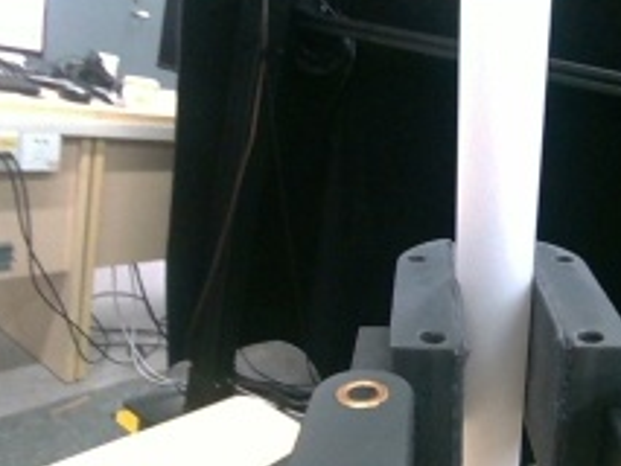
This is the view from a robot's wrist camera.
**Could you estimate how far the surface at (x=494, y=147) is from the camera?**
I'd say 8.7cm.

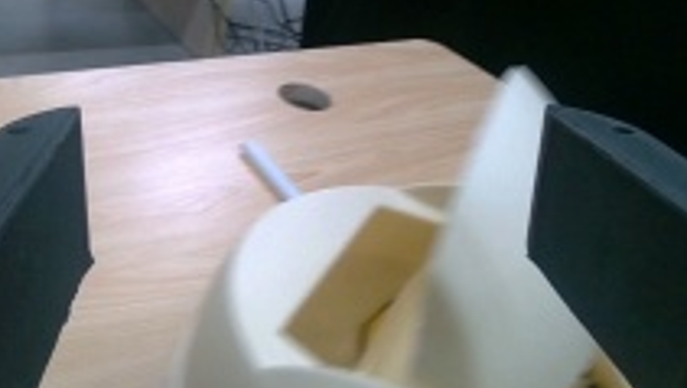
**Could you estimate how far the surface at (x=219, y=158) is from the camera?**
I'd say 51.8cm.

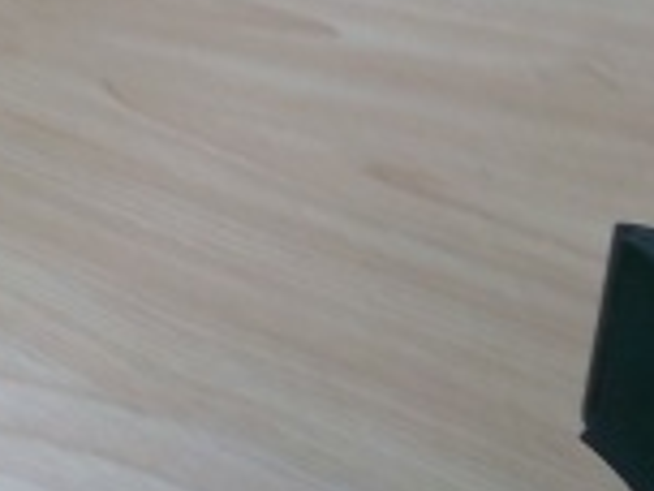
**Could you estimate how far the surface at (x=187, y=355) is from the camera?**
I'd say 22.2cm.

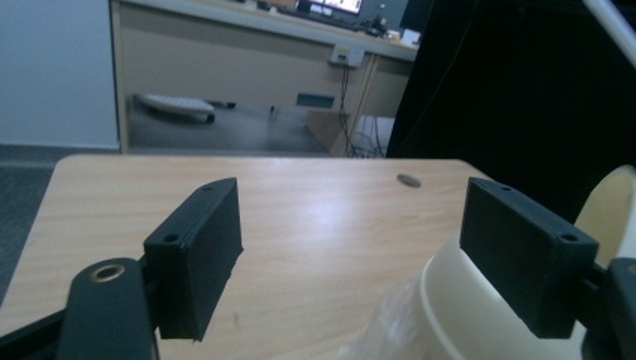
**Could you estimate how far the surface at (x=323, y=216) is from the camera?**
I'd say 45.9cm.

